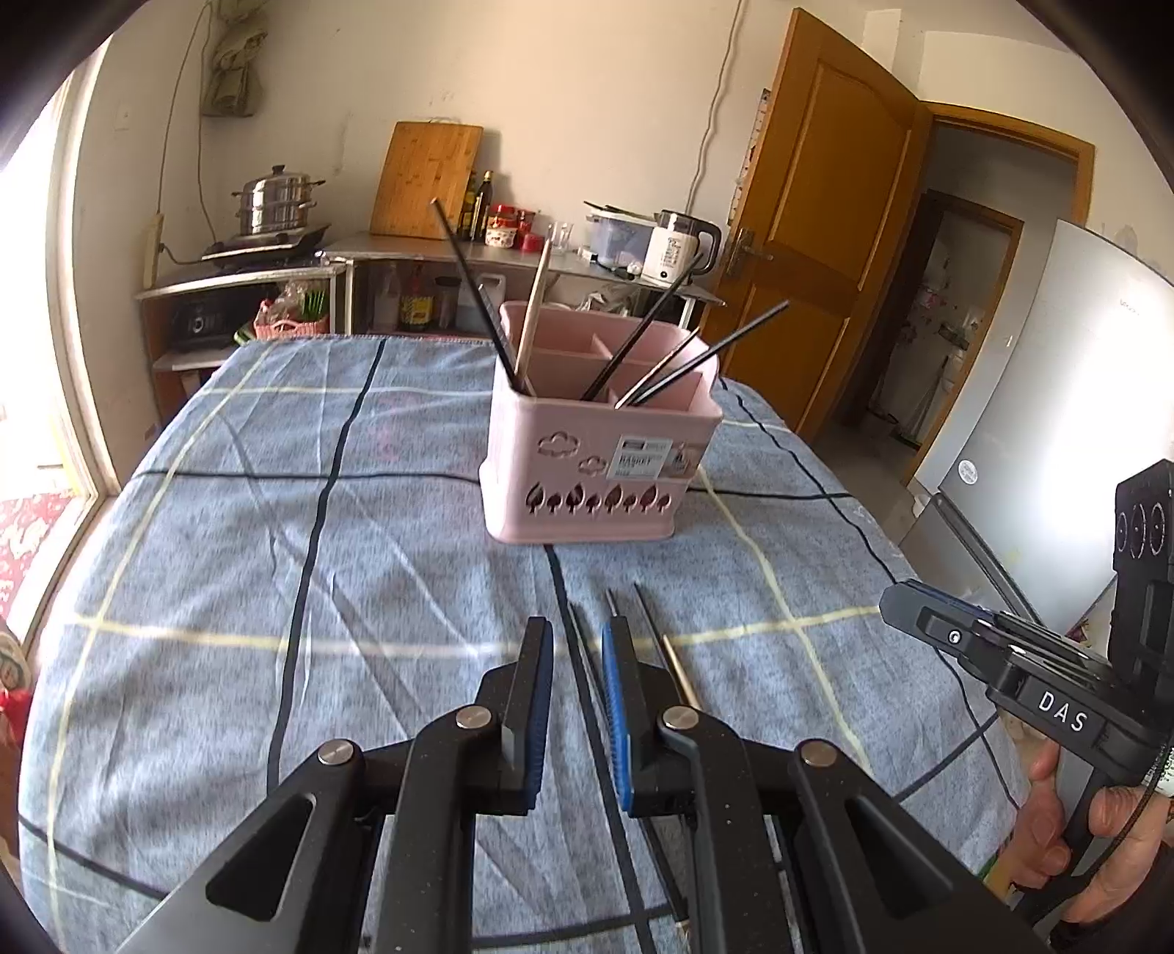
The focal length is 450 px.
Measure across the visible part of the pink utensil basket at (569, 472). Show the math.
True size ≈ 17.4 cm
Edges: (585, 542), (620, 316)
Size in pixels = √((620 − 585)² + (542 − 316)²) = 229 px
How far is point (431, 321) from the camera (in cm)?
142.8
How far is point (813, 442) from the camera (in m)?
1.92
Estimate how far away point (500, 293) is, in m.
1.41
